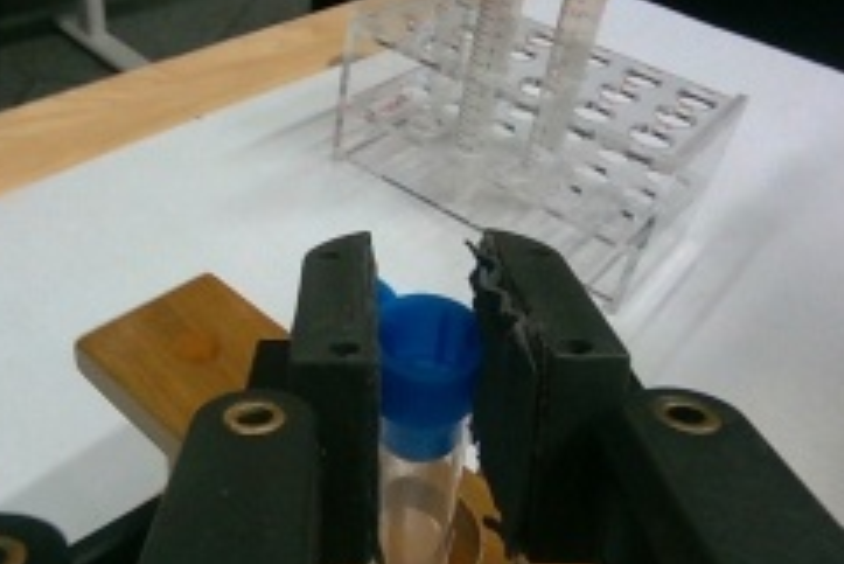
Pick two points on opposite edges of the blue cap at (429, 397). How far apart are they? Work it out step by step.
True span ≈ 2.0 cm
Opposite edges: (429, 296), (429, 457)
Apparent span = 457 − 296 = 161 px
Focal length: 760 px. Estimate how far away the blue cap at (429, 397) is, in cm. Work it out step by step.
Distance from the camera = focal length × true span / apparent span = 760 × 2.0 / 161 = 9.4 cm
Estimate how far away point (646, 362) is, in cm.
29.0
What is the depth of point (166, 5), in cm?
207.3
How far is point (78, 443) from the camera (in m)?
0.236
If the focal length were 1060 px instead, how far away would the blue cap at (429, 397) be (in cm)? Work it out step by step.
Distance from the camera = focal length × true span / apparent span = 1060 × 2.0 / 161 = 13.2 cm
